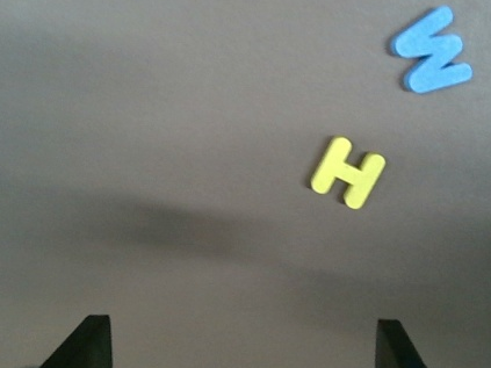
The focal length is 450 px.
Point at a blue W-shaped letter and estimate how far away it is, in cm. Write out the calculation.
Location: (433, 73)
Edges: (418, 21), (441, 87)
Span in the image = √((441 - 418)² + (87 - 21)²) = 70 px
Physical span ≈ 3.4 cm
Distance from the camera = focal length · physical span / span in the image = 450 · 3.4 / 70 = 21.9 cm
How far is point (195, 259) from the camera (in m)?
0.251
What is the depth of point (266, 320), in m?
0.263
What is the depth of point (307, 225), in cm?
24.9
